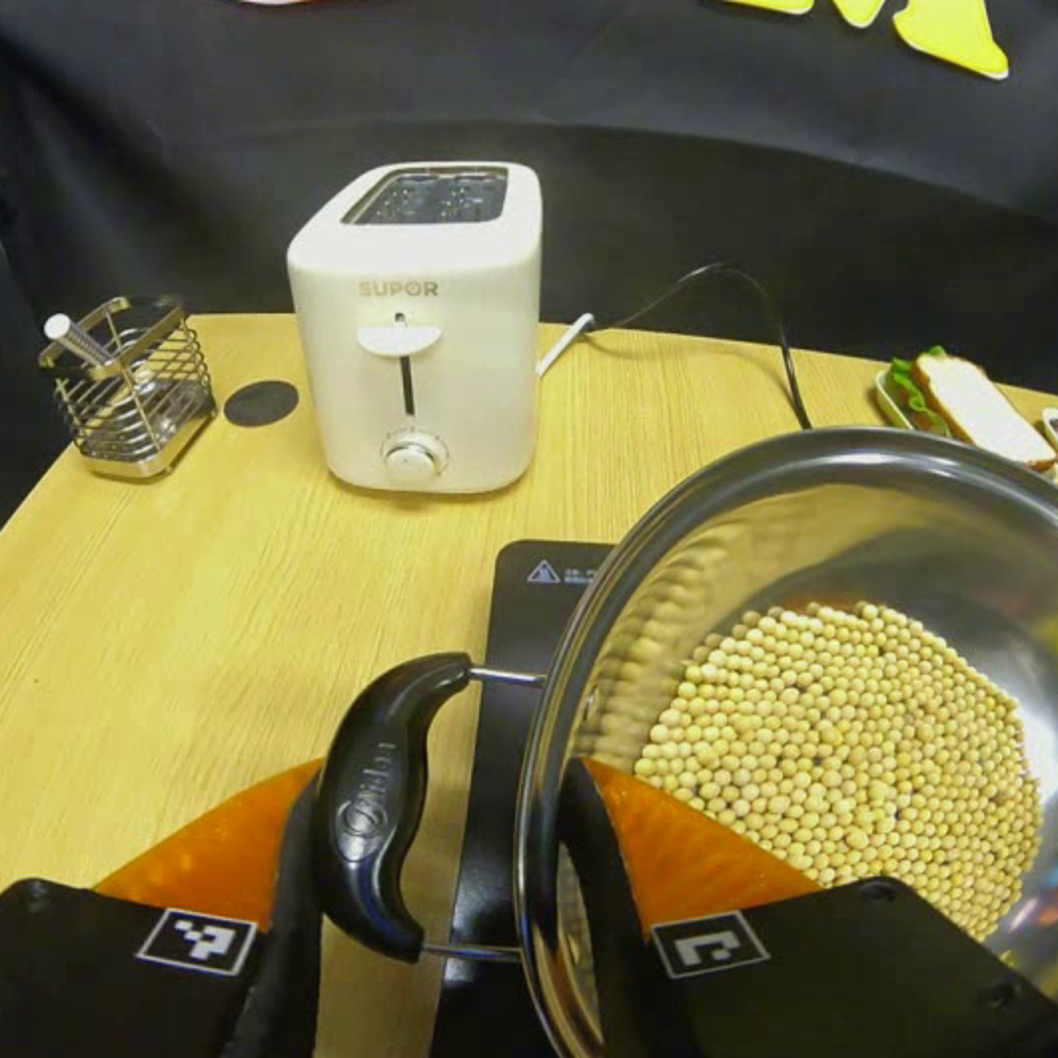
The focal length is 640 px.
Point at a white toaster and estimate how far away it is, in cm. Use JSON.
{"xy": [414, 260], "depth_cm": 24.9}
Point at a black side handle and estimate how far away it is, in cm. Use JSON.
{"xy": [370, 799], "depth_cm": 11.0}
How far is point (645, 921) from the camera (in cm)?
7.0
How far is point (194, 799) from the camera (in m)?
0.209
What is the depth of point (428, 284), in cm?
25.5
